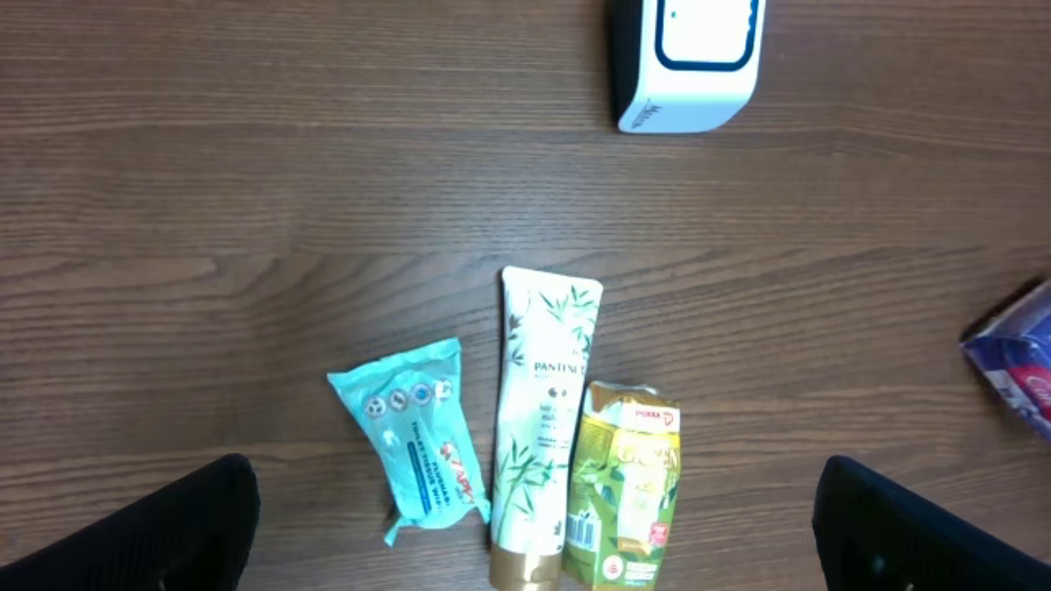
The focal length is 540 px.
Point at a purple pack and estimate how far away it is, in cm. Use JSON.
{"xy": [1009, 345], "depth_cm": 43.7}
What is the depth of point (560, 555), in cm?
35.9
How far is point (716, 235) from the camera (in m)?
0.426
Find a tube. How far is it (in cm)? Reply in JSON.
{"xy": [549, 301], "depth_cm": 37.4}
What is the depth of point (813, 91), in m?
0.451
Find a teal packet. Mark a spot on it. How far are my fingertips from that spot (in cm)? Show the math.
Where the fingertips would meet: at (522, 485), depth ~ 9.5 cm
Teal packet: at (399, 393), depth ~ 34.2 cm
Forward = object depth - fingertip depth = 34.2 - 9.5 = 24.7 cm
Right of the fingertips ~ -8.1 cm
Down from the fingertips ~ 2.8 cm
Distance = sqrt(forward**2 + right**2 + down**2) = sqrt(24.7**2 + (-8.1)**2 + 2.8**2) = 26.1 cm
